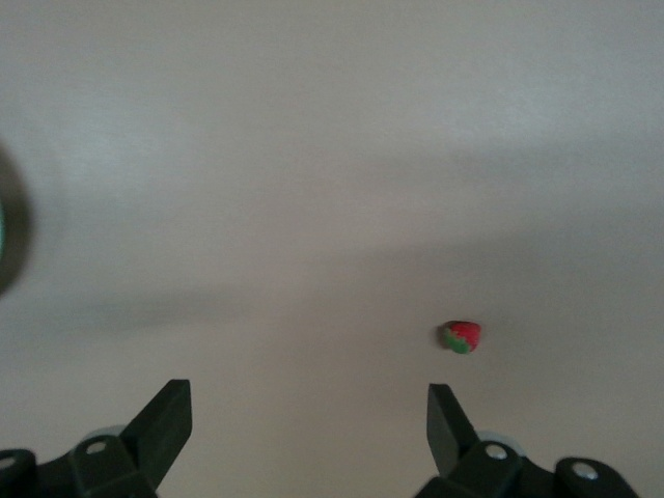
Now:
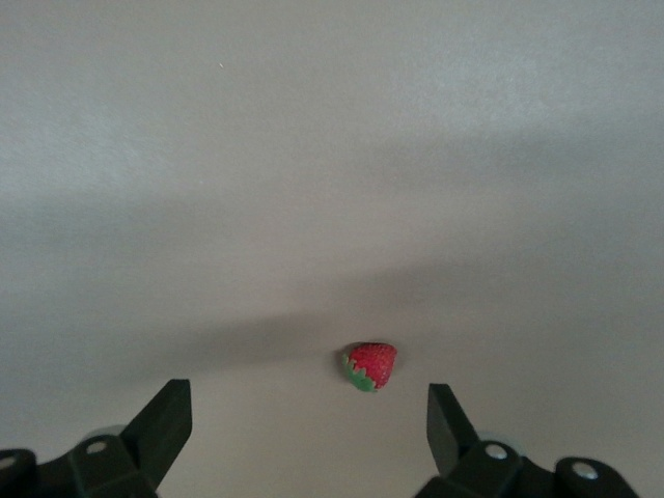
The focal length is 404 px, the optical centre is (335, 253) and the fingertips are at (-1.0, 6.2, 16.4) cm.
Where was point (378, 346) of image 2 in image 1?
[467, 323]
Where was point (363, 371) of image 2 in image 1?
[463, 339]
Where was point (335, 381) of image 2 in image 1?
[436, 347]
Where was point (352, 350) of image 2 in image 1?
[450, 325]
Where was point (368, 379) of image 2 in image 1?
[466, 344]
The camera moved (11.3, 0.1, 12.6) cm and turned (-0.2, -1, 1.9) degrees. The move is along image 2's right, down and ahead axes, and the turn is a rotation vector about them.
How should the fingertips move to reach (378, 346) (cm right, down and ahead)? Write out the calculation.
In image 1: (467, 323)
Lens distortion: small
With the camera's turn undone = (467, 323) rotated by (0.2, 1, -1.9) degrees = (477, 317)
Disparity in x = 477 − 378 = 99 px
Pixels from centre = 477 − 335 = 142 px
Depth = (focal length × move right − pixels from centre × move ahead) / disparity = (404 × 11.3 − 142 × 12.6) / 99 = (4565.2 − 1789.2) / 99 = 2776 / 99 = 28.0 cm
Right of the camera = (x − centre x) × depth / focal length = (378 − 335) × 28.0 / 404 = 3.0 cm
Down from the camera = (y − centre y) × depth / focal length = (346 − 253) × 28.0 / 404 = 6.4 cm
From the fingertips = (right, down, depth) − fingertips = (3.0, 6.4, 28.0) − (-1.0, 6.2, 16.4) = (4.0, 0.2, 11.6) cm
Between the fingers? no
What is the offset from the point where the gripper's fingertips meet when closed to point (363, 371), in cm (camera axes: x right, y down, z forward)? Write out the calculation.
In image 1: (463, 339)
Lens distortion: small
With the camera's turn undone = (463, 339) rotated by (0.2, 1, -1.9) degrees = (473, 334)
Disparity in x = 473 − 363 = 110 px
Pixels from centre = 473 − 335 = 138 px
Depth = (focal length × move right − pixels from centre × move ahead) / disparity = (404 × 11.3 − 138 × 12.6) / 110 = (4565.2 − 1738.8) / 110 = 2826.4 / 110 = 25.7 cm
Right of the camera = (x − centre x) × depth / focal length = (363 − 335) × 25.7 / 404 = 1.8 cm
Down from the camera = (y − centre y) × depth / focal length = (371 − 253) × 25.7 / 404 = 7.5 cm
From the fingertips = (right, down, depth) − fingertips = (1.8, 7.5, 25.7) − (-1.0, 6.2, 16.4) = (2.8, 1.3, 9.3) cm
Between the fingers? no
